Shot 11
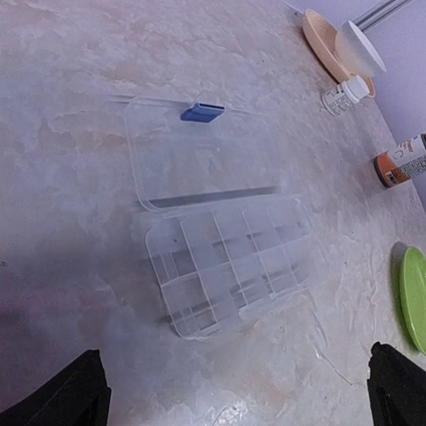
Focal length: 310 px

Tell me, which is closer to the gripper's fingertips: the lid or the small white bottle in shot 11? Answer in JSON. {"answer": "lid"}
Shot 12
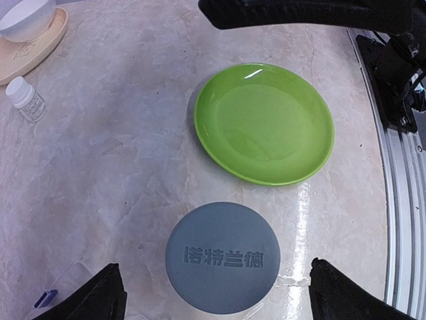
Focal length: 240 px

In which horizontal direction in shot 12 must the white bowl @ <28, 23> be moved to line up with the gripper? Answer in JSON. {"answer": "right"}
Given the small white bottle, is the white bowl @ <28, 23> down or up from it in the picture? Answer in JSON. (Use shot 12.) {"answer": "up"}
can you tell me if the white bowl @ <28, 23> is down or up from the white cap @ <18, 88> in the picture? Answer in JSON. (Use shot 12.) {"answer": "up"}
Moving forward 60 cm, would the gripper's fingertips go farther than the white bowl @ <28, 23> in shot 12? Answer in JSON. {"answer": true}
